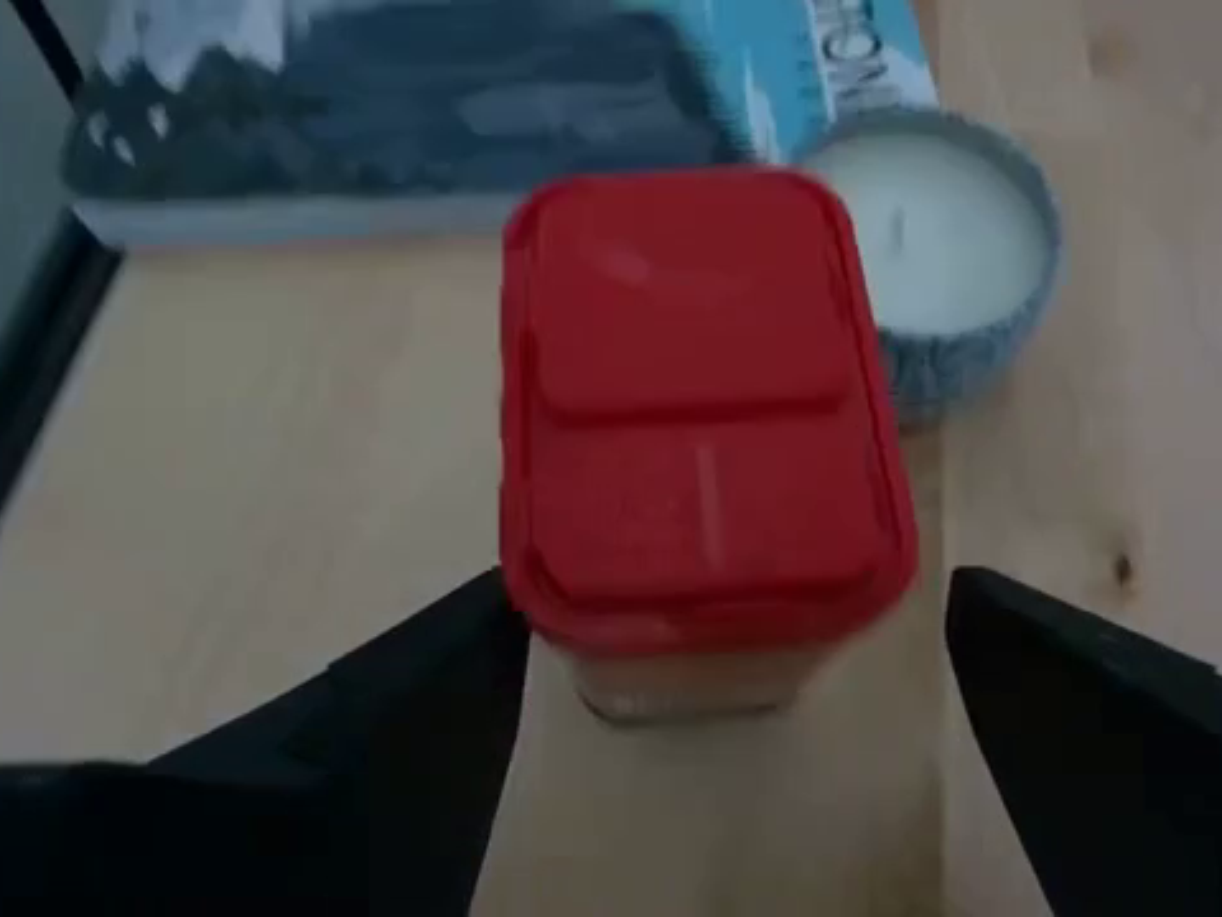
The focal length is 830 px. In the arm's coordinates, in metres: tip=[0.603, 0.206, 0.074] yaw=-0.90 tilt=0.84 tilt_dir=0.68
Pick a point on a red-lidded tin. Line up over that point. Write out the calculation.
Red-lidded tin: pixel (709, 520)
Going straight down, the gripper lands at: (744, 604)
Offset right in the picture ≈ -0.005 m
Offset up in the picture ≈ 0.003 m
Picture right, in the arm's axes = (cos(yaw), sin(yaw)) = (cos(-0.90), sin(-0.90)) = (0.622, -0.783)
Picture up, in the arm's axes = (-sin(yaw), cos(yaw)) = (0.783, 0.622)
Move = offset right · picture right + offset up · picture up = -0.005 · (0.622, -0.783) + 0.003 · (0.783, 0.622) = (-0.001, 0.006) m
New position = tip + move = (0.603, 0.206) + (-0.001, 0.006) = (0.602, 0.212) m
Distance to move = √((-0.001)² + 0.006²) = 0.006 m
Already lined up (within 0.02 m)? 0.006 < 0.02, so yes
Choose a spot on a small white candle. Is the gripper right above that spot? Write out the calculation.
Small white candle: pixel (945, 220)
Going straight down, the gripper lands at: (744, 604)
Offset right in the picture ≈ 0.048 m
Offset up in the picture ≈ 0.091 m
Picture right, in the arm's axes = (cos(yaw), sin(yaw)) = (cos(-0.90), sin(-0.90)) = (0.622, -0.783)
Picture up, in the arm's axes = (-sin(yaw), cos(yaw)) = (0.783, 0.622)
Move = offset right · picture right + offset up · picture up = 0.048 · (0.622, -0.783) + 0.091 · (0.783, 0.622) = (0.101, 0.019) m
New position = tip + move = (0.603, 0.206) + (0.101, 0.019) = (0.704, 0.225) m
Distance to move = √(0.101² + 0.019²) = 0.103 m
Lined up (within 0.02 m)? 0.103 ≥ 0.02, so no
